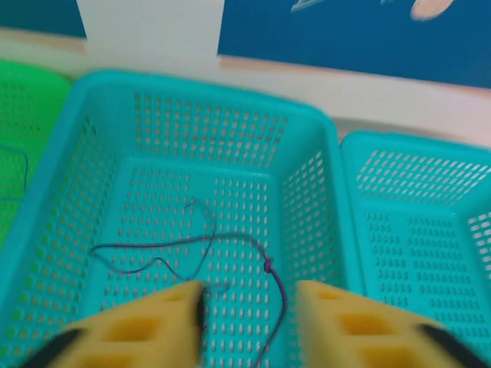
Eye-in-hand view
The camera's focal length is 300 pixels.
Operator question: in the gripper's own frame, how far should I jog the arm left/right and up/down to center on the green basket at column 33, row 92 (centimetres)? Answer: You'd move 21.4 cm left and 2.5 cm up.
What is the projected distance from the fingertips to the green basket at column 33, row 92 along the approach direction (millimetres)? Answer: That'd be 236 mm.
